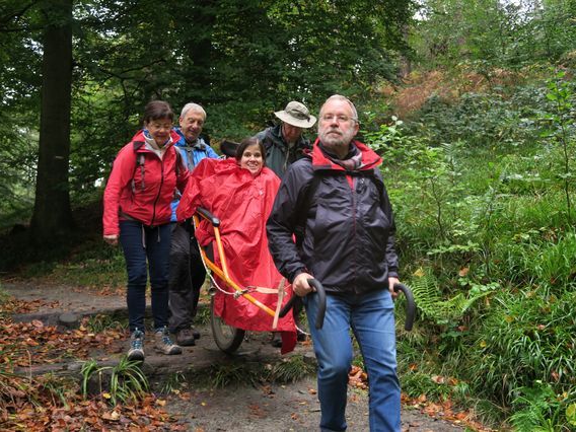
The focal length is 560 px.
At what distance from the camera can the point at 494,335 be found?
5.37 metres

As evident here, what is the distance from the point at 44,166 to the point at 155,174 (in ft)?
28.5

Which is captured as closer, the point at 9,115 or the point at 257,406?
the point at 257,406

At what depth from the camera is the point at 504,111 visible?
11845mm

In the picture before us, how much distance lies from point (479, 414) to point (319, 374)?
2.54m

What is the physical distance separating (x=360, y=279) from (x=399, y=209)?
14.7ft

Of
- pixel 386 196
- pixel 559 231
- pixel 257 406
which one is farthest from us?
pixel 559 231

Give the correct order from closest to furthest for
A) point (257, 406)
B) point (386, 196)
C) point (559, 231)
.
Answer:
1. point (386, 196)
2. point (257, 406)
3. point (559, 231)

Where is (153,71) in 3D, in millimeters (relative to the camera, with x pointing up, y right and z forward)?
(2874, -2673, 11096)

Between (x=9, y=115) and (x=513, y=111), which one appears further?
(x=9, y=115)

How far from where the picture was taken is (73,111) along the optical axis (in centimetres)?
1518

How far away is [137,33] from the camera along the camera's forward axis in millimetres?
10879

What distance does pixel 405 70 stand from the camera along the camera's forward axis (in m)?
23.2

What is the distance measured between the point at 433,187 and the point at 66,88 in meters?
9.21

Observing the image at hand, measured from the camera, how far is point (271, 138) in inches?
232

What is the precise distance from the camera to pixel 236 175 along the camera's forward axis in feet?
16.7

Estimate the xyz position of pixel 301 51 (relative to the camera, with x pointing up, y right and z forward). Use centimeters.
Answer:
(302, 25, 1030)

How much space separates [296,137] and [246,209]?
1331mm

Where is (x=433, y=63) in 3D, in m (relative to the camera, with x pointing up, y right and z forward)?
(5.08, 4.84, 18.78)

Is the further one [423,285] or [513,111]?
[513,111]

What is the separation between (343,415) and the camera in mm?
3343

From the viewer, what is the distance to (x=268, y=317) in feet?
14.3

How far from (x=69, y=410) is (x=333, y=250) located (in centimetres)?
251
